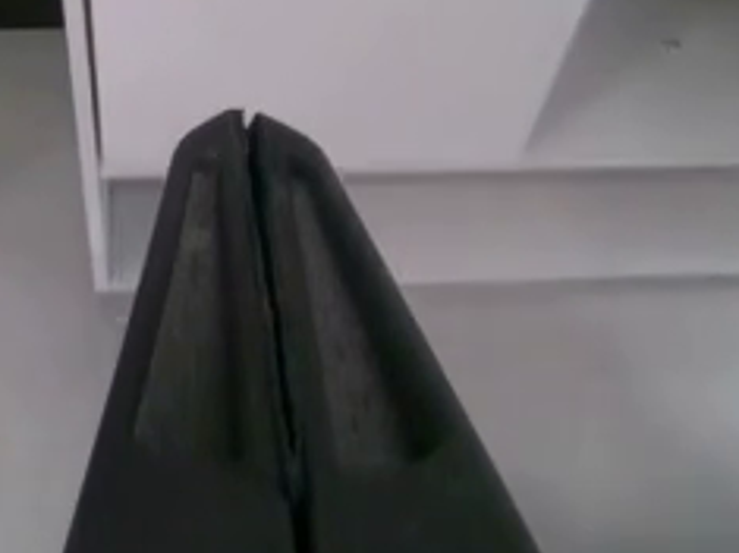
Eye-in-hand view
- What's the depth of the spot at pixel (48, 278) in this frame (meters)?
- 0.77 meters
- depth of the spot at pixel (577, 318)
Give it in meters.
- 0.85 meters
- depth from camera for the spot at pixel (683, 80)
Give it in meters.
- 0.75 meters
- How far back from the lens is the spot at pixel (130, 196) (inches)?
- 29 inches
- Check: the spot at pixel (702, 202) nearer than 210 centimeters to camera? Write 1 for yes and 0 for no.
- 1
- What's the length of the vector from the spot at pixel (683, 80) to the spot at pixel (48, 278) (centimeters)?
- 48 centimeters
